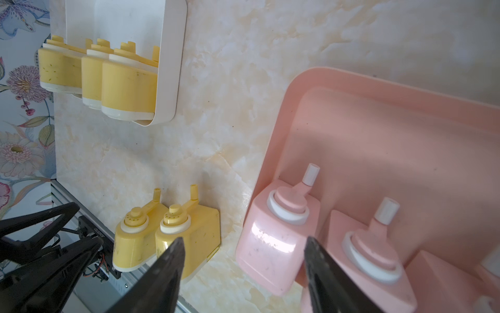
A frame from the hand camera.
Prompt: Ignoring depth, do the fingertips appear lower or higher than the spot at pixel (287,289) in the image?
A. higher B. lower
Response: A

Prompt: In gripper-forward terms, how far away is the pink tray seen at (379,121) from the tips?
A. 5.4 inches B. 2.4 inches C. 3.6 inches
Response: C

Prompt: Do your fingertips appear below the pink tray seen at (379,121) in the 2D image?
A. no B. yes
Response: B

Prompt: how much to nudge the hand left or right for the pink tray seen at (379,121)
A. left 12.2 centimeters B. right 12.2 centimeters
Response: B

